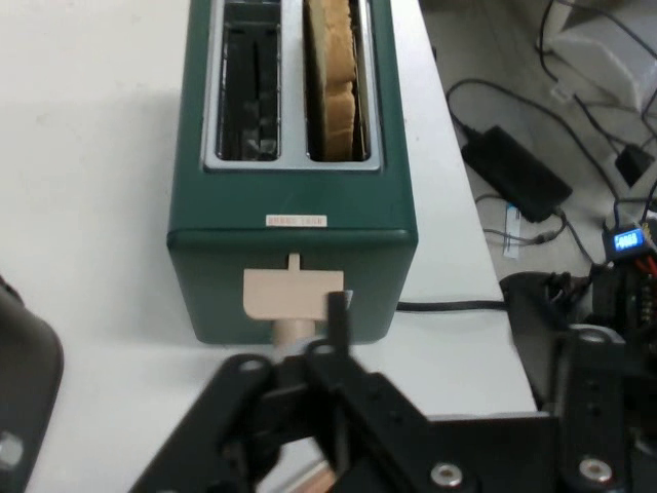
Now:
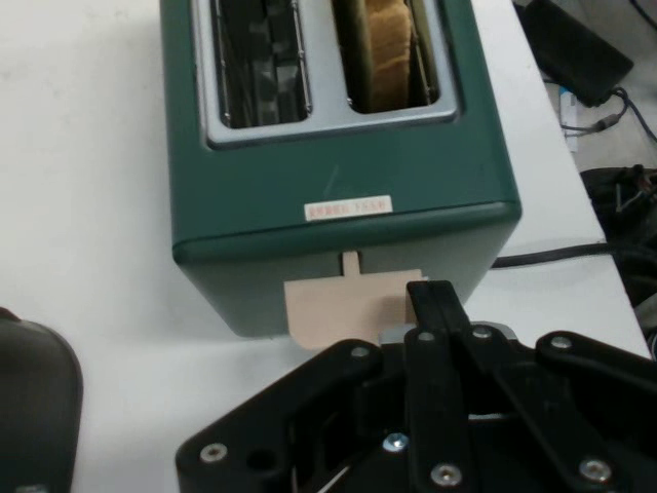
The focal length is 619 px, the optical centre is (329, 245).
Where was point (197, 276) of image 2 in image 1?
[182, 261]
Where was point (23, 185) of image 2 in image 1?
[38, 206]
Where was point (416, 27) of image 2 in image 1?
[361, 113]
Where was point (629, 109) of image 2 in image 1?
[567, 228]
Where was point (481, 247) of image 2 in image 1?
[390, 265]
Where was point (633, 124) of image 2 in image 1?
[570, 242]
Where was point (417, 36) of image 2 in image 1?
[361, 119]
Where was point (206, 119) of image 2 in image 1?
[205, 153]
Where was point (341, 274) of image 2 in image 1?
[286, 269]
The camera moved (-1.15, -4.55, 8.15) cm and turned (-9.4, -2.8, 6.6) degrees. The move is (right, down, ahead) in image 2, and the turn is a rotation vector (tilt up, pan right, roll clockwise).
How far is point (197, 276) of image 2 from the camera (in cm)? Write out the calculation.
Same point in image 1: (182, 261)
Lens distortion: small
Without the rotation = (182, 261) rotated by (9.4, 2.8, -6.6) degrees = (210, 175)
Disparity in y = 175 - 276 = -101 px
Pixels from centre = 175 - 245 = -70 px
Depth = (focal length * move down - pixels from centre * move ahead) / disparity = (619 * (-4.55) - (-70) * 8.15) / (-101) = (-2816.45 - (-570.5)) / (-101) = -2245.95 / (-101) = 22.2 cm
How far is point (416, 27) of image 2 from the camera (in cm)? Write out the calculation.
Same point in image 1: (361, 113)
Lens distortion: small
Without the rotation = (361, 113) rotated by (9.4, 2.8, -6.6) degrees = (372, -3)
Disparity in x = 372 - 416 = -44 px
Pixels from centre = 372 - 329 = 43 px
Depth = (focal length * move right - pixels from centre * move ahead) / disparity = (619 * (-1.15) - 43 * 8.15) / (-44) = (-711.85 - 350.45) / (-44) = -1062.3 / (-44) = 24.1 cm
